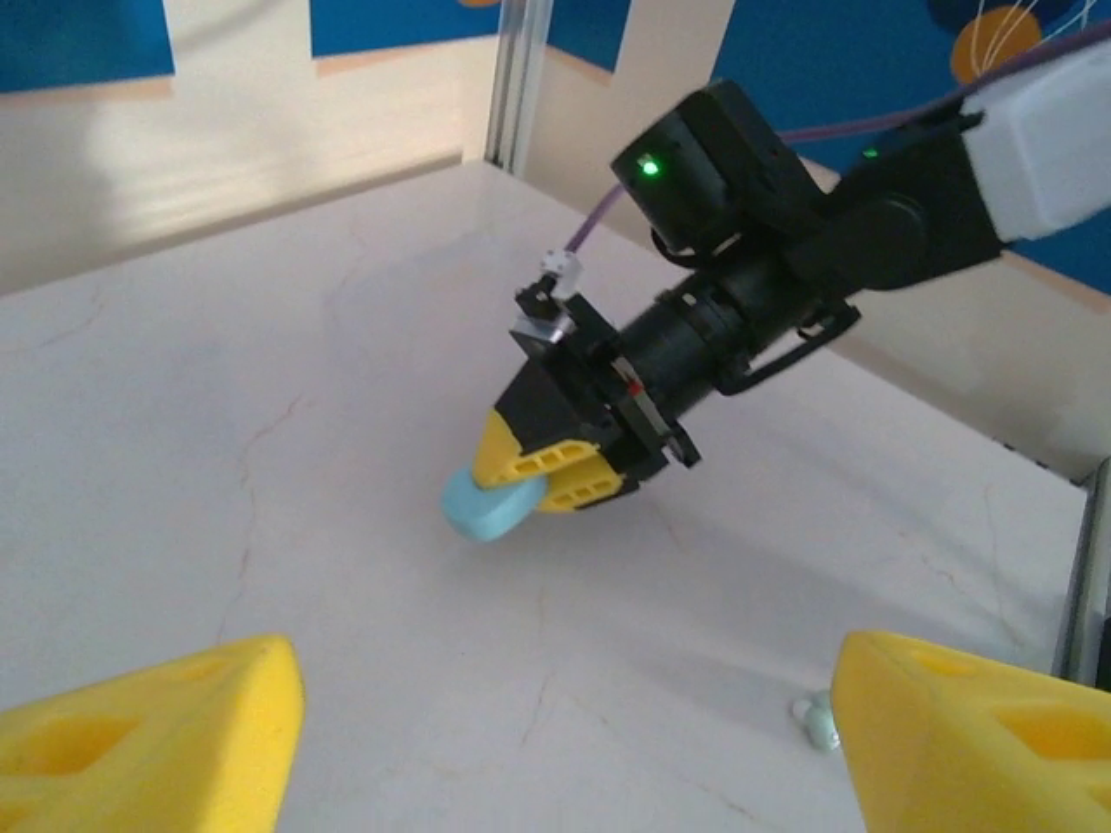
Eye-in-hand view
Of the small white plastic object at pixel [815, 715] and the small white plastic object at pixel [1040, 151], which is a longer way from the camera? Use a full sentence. Between the small white plastic object at pixel [815, 715] and the small white plastic object at pixel [1040, 151], the greater distance from the camera belongs to the small white plastic object at pixel [815, 715].
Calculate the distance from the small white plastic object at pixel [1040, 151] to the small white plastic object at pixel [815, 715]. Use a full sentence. The distance from the small white plastic object at pixel [1040, 151] to the small white plastic object at pixel [815, 715] is 287 millimeters.
